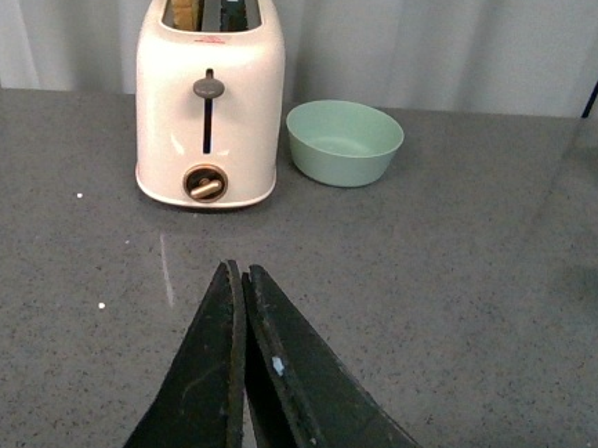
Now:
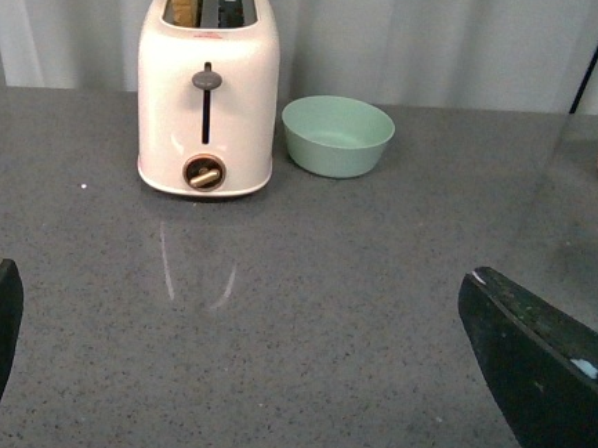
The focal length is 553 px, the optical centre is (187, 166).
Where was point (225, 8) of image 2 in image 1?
[228, 9]
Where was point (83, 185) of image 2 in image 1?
[79, 195]
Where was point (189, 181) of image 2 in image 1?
[190, 192]
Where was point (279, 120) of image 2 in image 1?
[283, 126]
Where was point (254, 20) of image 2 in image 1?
[258, 22]
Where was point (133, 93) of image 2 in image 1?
[131, 96]
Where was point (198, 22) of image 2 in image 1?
[199, 24]
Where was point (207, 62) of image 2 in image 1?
[209, 69]
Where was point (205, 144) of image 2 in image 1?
[206, 154]
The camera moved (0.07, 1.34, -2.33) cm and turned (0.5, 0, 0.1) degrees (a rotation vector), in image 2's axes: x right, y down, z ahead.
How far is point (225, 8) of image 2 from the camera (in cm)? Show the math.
Match in image 1: (228, 9)
Lens distortion: small
Corrected for the turn = (228, 9) rotated by (-0.5, 0, -0.1) degrees = (228, 14)
Shift in y = 14 - 8 = 6 px, too small to triangulate
Depth by eye ≈ 57.1 cm
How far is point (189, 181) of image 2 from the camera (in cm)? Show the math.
Match in image 1: (190, 192)
Lens distortion: small
Corrected for the turn = (190, 192) rotated by (-0.5, 0, -0.1) degrees = (190, 197)
Shift in y = 197 - 181 = 16 px
Pixels from centre = 197 - 166 = 31 px
Depth = (focal length × move down - pixels from centre × move ahead) / shift = (553 × 1.34 - 31 × (-2.33)) / 16 = (741.02 - (-72.23)) / 16 = 813.25 / 16 = 50.8 cm
